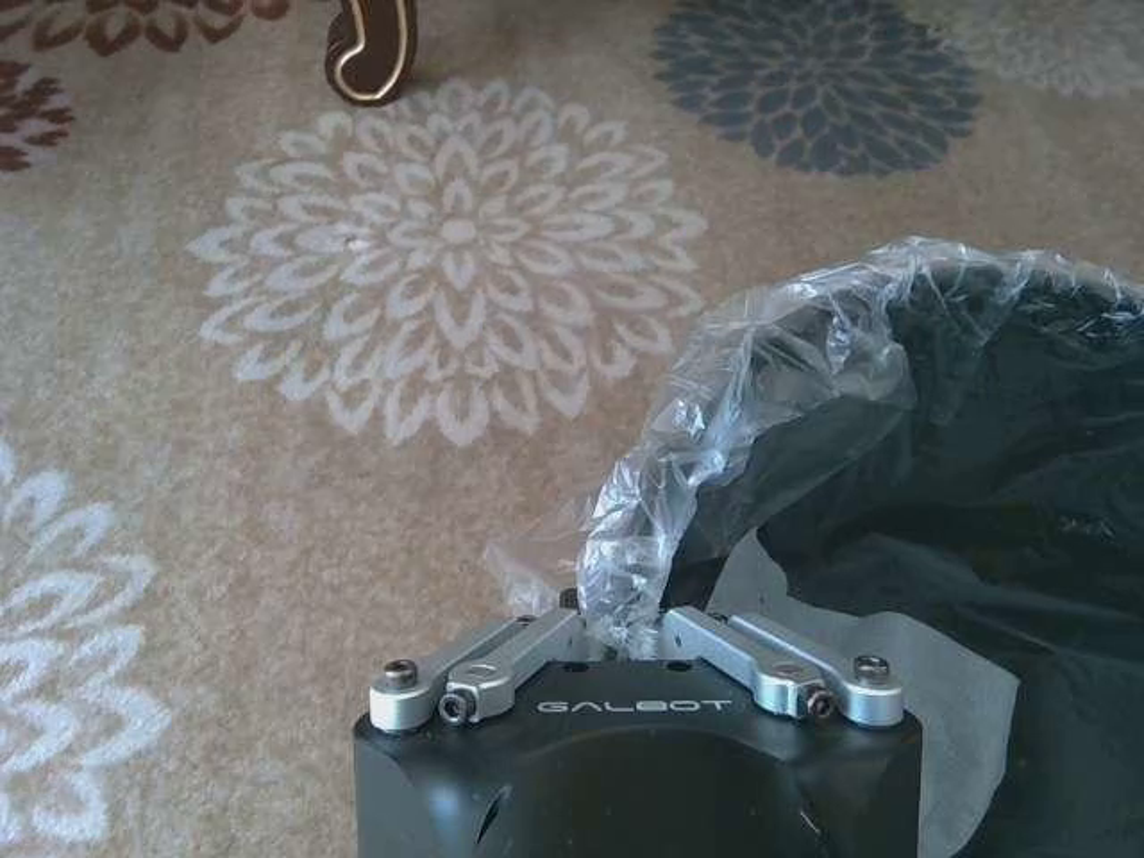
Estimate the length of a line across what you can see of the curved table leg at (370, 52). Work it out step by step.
Physical size ≈ 8.2 cm
Edge pixels: (328, 52), (413, 52)
Size in the image = 413 - 328 = 85 px
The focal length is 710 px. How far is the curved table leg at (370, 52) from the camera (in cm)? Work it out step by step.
Depth = focal length · physical size / size in the image = 710 · 8.2 / 85 = 68.5 cm
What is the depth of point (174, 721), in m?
0.418
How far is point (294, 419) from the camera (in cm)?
52.7
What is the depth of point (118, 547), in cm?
46.9
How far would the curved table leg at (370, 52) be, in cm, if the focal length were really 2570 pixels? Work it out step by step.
Depth = focal length · physical size / size in the image = 2570 · 8.2 / 85 = 247.9 cm
